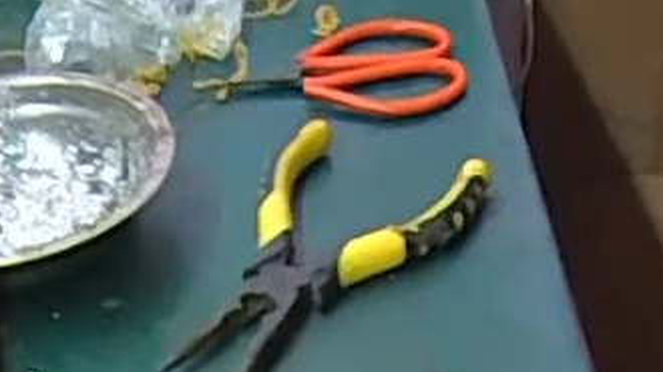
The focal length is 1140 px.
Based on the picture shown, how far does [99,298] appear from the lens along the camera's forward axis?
433 millimetres

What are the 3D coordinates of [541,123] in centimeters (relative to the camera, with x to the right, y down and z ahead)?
(15.5, -4.7, 87.8)

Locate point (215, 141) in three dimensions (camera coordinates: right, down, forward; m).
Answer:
(-0.051, -0.020, 0.505)

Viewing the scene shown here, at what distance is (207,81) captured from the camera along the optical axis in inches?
20.95

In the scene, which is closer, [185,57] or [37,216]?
[37,216]

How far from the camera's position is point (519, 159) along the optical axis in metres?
0.489

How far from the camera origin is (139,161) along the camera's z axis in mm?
457

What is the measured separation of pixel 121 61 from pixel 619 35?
570mm

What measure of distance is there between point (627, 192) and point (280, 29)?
458 millimetres

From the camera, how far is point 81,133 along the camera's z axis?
48.1 centimetres

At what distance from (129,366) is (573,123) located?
562mm

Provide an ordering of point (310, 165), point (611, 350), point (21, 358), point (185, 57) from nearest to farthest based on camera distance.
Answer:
point (21, 358)
point (310, 165)
point (185, 57)
point (611, 350)

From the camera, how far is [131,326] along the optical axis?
422mm

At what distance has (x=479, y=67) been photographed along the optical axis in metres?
0.525

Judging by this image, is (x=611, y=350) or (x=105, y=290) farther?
(x=611, y=350)

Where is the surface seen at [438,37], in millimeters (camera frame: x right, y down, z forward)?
(49, -68, 532)

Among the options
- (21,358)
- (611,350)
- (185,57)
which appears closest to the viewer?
(21,358)

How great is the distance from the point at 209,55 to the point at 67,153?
0.095 metres

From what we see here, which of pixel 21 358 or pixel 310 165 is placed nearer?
pixel 21 358

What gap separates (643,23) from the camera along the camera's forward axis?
98.9 centimetres

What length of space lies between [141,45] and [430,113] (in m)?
0.138

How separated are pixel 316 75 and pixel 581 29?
0.484 m

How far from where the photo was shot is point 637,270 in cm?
92.4
